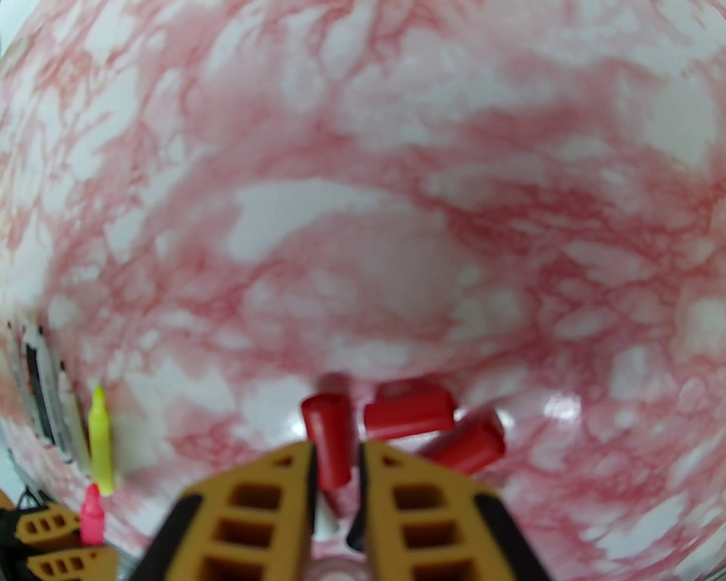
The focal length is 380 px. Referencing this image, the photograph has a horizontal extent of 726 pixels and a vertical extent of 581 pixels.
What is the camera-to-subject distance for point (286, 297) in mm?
145

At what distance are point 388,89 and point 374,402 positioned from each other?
111 mm

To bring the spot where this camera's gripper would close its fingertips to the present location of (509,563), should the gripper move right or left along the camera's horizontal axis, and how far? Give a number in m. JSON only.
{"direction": "right", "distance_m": 0.023}

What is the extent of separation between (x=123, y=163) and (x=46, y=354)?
0.610 feet

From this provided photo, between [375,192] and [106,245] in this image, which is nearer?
[375,192]

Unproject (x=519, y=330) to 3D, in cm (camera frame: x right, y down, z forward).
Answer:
(6.0, 1.9, 11.6)

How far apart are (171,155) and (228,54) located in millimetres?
56

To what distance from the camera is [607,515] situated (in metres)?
0.10

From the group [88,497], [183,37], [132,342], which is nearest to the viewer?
[88,497]

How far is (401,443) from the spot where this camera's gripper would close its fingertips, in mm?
52

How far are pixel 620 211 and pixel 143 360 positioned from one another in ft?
0.76

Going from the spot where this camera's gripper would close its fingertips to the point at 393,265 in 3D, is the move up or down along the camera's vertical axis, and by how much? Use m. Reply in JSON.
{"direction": "up", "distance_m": 0.052}

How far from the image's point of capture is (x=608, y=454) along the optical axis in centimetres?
10.4

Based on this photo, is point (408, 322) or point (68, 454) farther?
point (68, 454)

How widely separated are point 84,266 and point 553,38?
274 mm

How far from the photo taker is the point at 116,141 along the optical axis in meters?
0.18

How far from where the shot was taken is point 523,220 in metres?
0.11

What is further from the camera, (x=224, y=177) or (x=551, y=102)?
(x=224, y=177)

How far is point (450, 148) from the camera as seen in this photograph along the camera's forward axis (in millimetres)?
117

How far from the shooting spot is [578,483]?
0.358 feet

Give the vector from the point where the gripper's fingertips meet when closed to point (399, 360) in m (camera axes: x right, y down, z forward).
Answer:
(0.018, -0.018, 0.042)

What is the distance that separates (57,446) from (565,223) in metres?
0.40

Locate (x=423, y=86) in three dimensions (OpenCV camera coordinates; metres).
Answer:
(0.029, -0.065, 0.118)

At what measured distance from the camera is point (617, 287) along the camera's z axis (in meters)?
0.10

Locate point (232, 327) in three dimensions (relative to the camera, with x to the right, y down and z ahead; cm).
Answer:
(-4.6, 2.3, 15.7)

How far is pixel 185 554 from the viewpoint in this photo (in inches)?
1.65

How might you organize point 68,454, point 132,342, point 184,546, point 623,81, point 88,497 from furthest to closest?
1. point 68,454
2. point 132,342
3. point 88,497
4. point 623,81
5. point 184,546
